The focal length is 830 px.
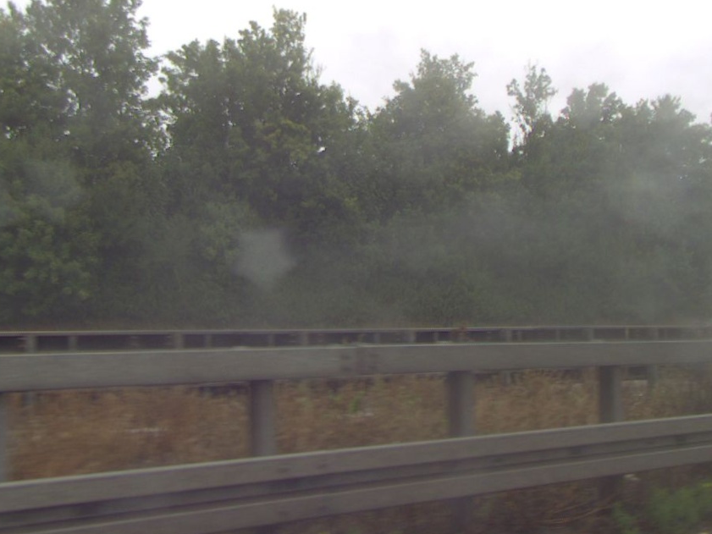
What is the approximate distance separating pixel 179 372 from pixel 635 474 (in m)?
3.87

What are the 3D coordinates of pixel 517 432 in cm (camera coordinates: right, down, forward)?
(89, 89, 474)

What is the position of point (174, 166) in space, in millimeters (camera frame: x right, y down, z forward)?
(-7160, -3812, 32371)

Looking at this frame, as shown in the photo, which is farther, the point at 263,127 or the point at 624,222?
the point at 624,222

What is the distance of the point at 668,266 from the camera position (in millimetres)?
46893

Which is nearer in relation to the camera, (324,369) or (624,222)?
(324,369)

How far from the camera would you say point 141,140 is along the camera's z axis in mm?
31563

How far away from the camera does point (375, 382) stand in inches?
267

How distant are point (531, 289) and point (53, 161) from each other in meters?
24.3

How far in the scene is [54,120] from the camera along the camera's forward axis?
30.0 m

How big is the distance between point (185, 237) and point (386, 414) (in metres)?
24.3

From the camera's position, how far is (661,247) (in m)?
46.6

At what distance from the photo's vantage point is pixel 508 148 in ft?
147

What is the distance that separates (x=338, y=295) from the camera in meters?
35.0

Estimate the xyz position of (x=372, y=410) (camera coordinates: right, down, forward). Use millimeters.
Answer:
(115, 1088, 6588)

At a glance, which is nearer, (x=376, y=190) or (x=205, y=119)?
(x=205, y=119)

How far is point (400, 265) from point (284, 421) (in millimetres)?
31985

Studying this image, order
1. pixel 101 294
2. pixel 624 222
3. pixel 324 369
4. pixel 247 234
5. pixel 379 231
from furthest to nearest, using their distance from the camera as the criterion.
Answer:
pixel 624 222 → pixel 379 231 → pixel 247 234 → pixel 101 294 → pixel 324 369

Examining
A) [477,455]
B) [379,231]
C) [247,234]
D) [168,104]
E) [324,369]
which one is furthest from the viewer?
[379,231]

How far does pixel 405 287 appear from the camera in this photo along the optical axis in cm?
3704

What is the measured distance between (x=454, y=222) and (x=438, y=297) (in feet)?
20.6

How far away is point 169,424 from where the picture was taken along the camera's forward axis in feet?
16.6

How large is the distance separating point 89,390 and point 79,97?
3019 cm
